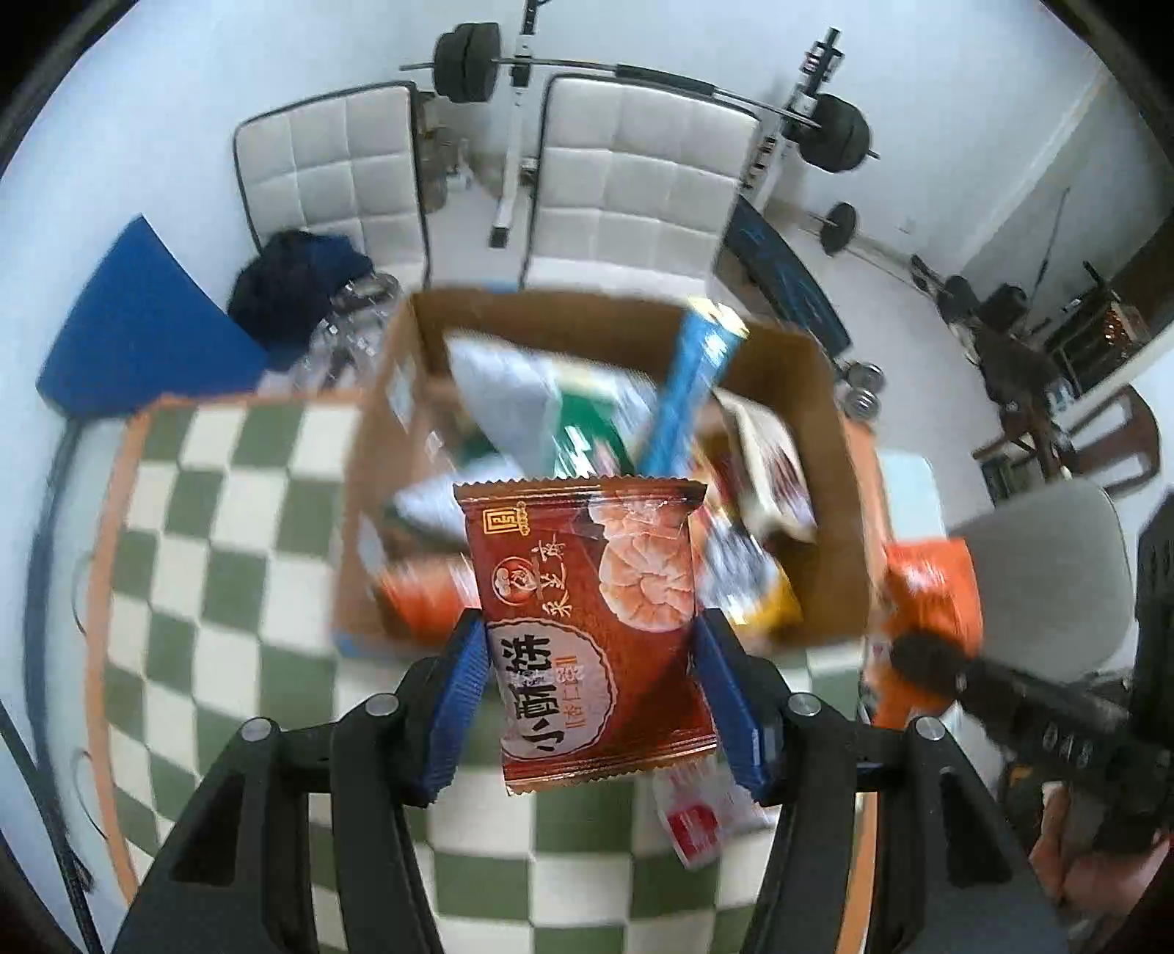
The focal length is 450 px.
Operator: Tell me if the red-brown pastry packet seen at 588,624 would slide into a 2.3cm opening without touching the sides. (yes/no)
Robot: no
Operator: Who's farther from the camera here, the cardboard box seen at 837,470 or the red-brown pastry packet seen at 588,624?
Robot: Looks like the cardboard box.
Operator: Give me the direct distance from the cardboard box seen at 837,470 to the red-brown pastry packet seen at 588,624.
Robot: It's about 27.5cm.
